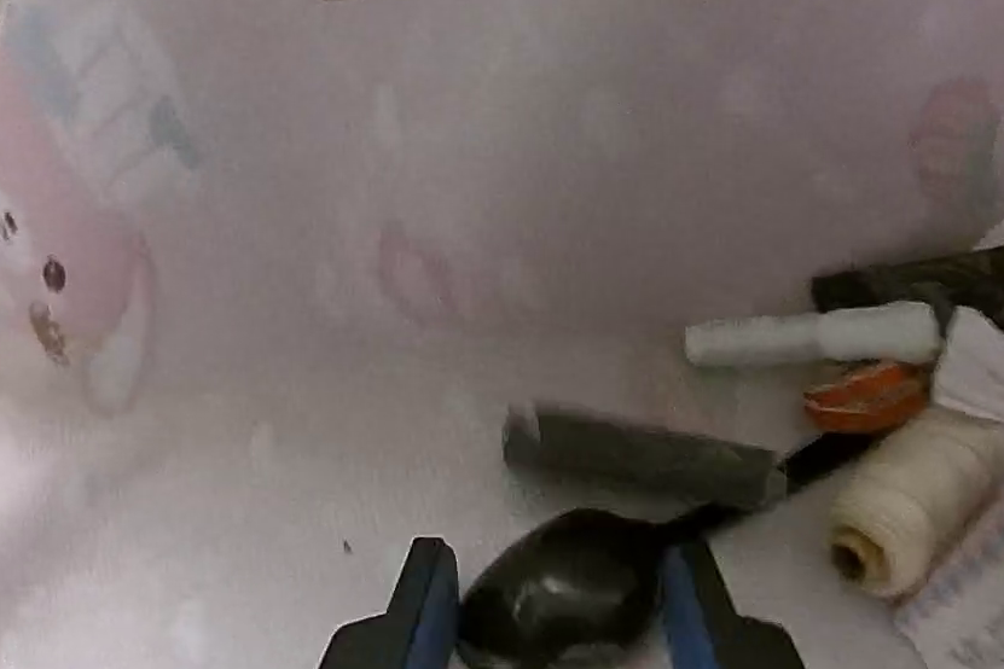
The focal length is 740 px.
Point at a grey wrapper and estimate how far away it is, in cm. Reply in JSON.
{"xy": [639, 463], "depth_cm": 13.2}
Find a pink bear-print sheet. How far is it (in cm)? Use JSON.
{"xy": [561, 106], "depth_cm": 11.7}
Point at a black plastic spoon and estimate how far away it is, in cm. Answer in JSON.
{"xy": [561, 614], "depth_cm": 12.0}
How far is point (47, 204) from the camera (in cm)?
11.8
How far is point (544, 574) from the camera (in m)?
0.123
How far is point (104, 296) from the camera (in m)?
0.133
